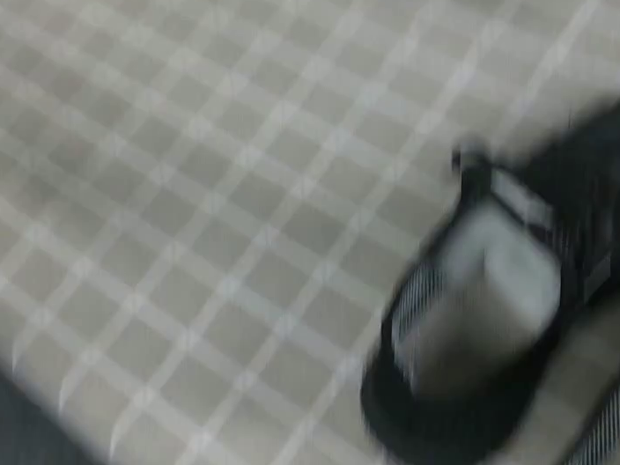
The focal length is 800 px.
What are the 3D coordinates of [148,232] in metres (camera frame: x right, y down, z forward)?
(-0.109, 0.001, 0.554)

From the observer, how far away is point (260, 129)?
1.868 feet

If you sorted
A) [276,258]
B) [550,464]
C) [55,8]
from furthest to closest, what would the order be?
1. [55,8]
2. [276,258]
3. [550,464]

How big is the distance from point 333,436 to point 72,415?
16.5 cm

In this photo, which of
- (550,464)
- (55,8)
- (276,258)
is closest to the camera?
(550,464)

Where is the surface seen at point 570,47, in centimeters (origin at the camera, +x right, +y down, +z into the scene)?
(17.3, -12.3, 52.5)

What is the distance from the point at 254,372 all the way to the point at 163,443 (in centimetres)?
6.5

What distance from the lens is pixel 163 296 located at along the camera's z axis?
52.7 centimetres

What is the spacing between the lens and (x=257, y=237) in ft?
1.73

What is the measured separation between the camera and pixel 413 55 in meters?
0.56

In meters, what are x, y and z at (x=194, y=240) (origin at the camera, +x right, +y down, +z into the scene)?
(-0.077, 0.006, 0.541)

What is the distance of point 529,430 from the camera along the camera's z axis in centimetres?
41.1

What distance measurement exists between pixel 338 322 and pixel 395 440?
0.373ft

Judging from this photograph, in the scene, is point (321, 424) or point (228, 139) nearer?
point (321, 424)

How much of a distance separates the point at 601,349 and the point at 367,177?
0.19 meters

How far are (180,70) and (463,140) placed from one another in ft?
0.77

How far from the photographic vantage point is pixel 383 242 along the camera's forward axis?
0.50m

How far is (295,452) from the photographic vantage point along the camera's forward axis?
1.461 ft

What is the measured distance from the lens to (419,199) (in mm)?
503

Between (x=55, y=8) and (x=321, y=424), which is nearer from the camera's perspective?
(x=321, y=424)

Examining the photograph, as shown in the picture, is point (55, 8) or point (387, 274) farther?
point (55, 8)

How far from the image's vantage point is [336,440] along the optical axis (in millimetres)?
442

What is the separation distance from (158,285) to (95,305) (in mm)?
43
